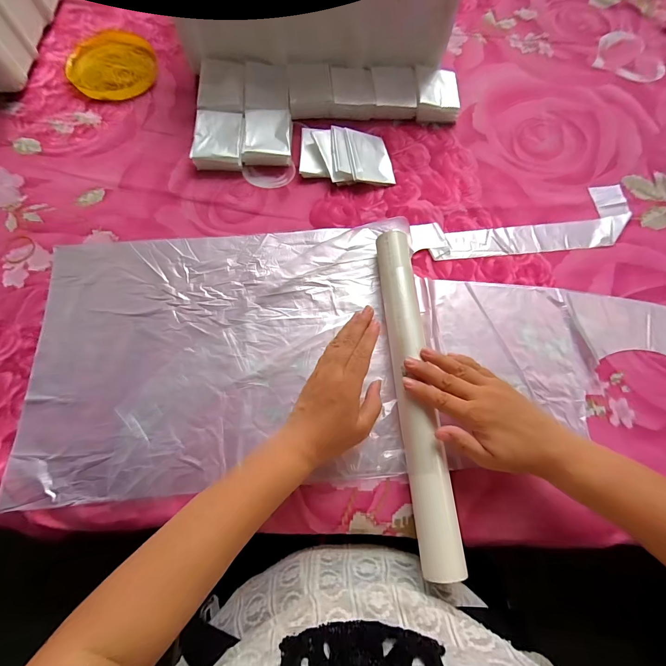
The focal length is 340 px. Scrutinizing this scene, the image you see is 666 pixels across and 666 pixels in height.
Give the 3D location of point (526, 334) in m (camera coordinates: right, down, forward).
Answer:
(0.231, 0.002, 0.405)

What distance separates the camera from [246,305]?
0.411 metres

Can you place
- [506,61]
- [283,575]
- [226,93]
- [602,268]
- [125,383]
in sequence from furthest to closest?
[506,61] → [226,93] → [602,268] → [125,383] → [283,575]

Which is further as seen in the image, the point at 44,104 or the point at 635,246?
the point at 44,104

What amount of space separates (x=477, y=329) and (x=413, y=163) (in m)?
0.264

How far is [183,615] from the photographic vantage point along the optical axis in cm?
24.5

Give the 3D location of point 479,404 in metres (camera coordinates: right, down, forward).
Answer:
(0.136, 0.066, 0.315)

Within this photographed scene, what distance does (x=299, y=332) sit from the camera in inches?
15.93

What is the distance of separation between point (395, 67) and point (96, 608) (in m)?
0.705

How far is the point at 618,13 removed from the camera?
598mm

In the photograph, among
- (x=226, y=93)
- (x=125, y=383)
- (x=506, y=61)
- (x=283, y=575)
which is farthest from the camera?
(x=506, y=61)

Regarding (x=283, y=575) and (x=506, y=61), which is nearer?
(x=283, y=575)

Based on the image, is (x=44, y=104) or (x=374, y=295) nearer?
(x=374, y=295)

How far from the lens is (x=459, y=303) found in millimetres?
420

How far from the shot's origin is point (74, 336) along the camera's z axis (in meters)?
0.387

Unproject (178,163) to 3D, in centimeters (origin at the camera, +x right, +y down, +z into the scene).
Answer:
(-21.8, -23.9, 47.9)

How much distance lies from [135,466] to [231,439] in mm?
101

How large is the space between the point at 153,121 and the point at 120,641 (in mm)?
595

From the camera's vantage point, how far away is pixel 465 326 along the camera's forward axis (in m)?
0.412

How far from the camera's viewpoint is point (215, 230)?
0.446 m

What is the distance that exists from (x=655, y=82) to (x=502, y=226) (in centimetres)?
39.5

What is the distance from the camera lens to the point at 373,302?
418mm

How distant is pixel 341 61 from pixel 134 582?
0.660 meters
